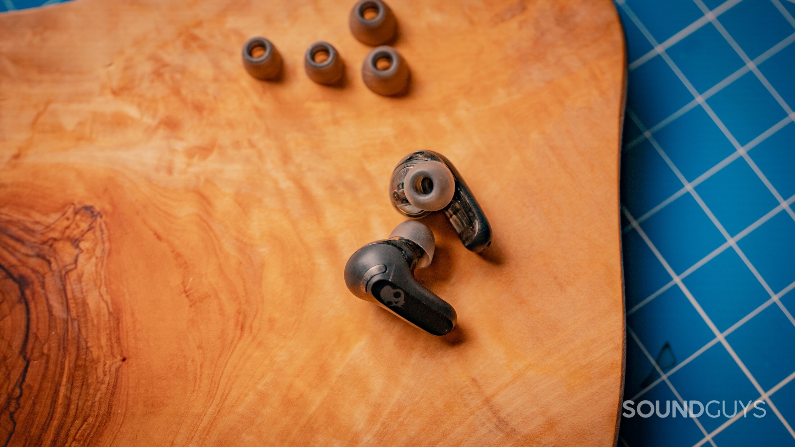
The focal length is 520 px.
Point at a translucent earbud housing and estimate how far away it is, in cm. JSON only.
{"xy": [453, 207], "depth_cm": 13.8}
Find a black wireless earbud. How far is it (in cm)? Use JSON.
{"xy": [398, 278], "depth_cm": 12.9}
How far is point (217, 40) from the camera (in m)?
0.159
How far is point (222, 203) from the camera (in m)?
0.151
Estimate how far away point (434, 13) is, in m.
0.157
